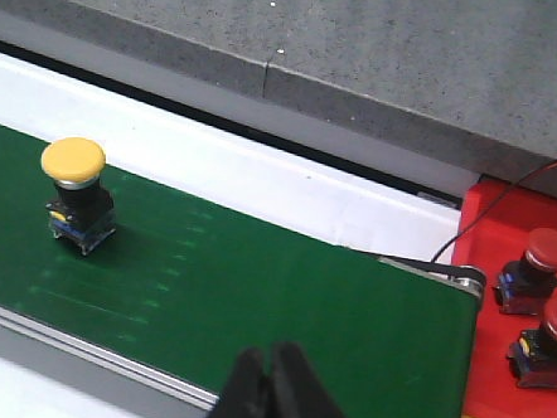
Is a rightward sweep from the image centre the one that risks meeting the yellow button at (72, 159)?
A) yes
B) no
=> B
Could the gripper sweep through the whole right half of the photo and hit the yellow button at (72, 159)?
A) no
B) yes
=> A
